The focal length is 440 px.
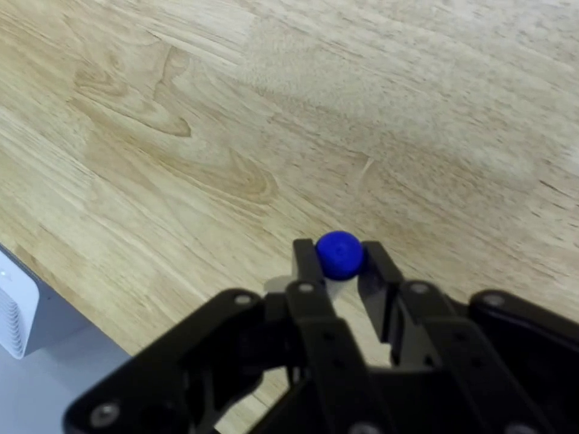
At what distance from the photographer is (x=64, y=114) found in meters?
0.444

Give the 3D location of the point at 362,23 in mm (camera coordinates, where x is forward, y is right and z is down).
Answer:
(308, 50, -133)

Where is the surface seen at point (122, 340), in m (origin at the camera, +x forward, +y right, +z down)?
(0.487, -0.188, 0.140)

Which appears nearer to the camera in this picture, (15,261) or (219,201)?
(219,201)

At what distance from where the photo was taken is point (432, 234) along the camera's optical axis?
1.050 ft

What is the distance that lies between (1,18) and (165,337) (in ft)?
1.658

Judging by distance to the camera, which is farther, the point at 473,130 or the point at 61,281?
the point at 61,281

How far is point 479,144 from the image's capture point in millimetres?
295

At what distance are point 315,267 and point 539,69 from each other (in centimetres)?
21.7

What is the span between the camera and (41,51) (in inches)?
17.20

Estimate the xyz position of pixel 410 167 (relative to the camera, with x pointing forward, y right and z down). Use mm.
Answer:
(316, 84, -35)

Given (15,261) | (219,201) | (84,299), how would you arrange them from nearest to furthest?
1. (219,201)
2. (84,299)
3. (15,261)

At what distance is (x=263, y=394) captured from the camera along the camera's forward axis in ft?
1.379

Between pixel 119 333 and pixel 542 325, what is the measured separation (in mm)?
465

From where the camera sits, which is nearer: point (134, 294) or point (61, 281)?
point (134, 294)

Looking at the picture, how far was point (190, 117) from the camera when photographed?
381mm

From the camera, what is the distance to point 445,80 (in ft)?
0.968

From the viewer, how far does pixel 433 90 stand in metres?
0.299

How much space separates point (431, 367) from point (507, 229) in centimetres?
23.0

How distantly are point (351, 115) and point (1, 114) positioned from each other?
40.9cm

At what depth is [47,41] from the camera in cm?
43.1

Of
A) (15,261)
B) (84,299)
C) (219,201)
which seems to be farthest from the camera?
(15,261)

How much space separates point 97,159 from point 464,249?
1.143 feet
